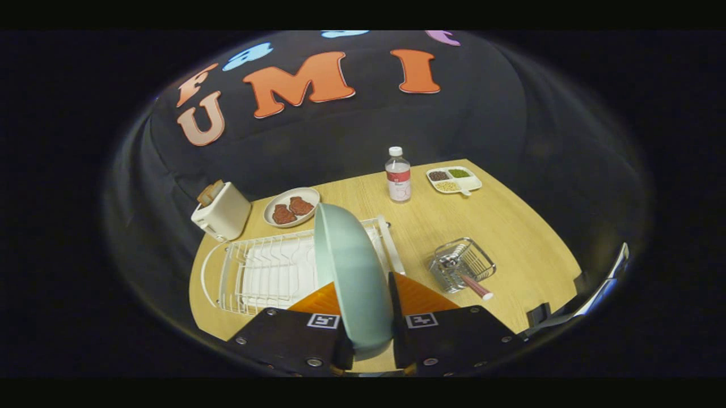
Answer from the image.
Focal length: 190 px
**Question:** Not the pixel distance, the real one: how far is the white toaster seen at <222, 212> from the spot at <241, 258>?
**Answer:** Approximately 17.6 cm

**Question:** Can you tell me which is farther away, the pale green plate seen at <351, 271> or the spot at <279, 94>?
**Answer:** The spot at <279, 94>

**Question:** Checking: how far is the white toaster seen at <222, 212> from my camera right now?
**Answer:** Approximately 45.3 cm

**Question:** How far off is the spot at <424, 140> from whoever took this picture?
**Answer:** Approximately 64.1 cm

